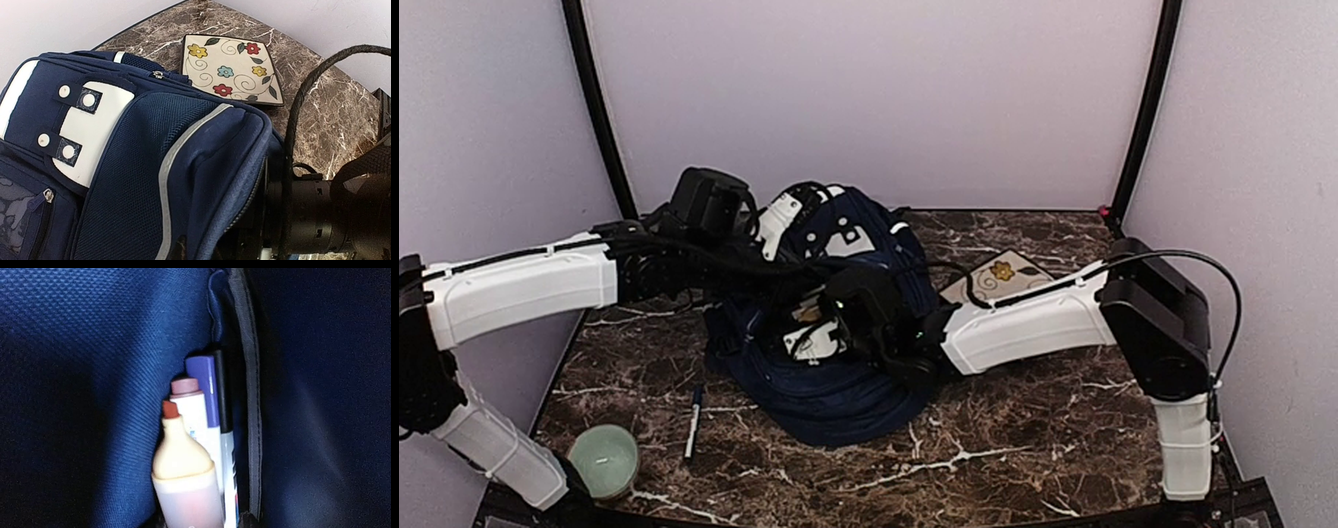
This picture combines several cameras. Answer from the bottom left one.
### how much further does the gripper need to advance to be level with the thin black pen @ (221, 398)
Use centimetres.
1.6 centimetres.

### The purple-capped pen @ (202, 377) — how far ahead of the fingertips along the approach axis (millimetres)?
13 millimetres.

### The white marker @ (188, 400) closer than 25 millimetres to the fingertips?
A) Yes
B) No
B)

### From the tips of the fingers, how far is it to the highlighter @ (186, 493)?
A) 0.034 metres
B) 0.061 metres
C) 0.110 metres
A)

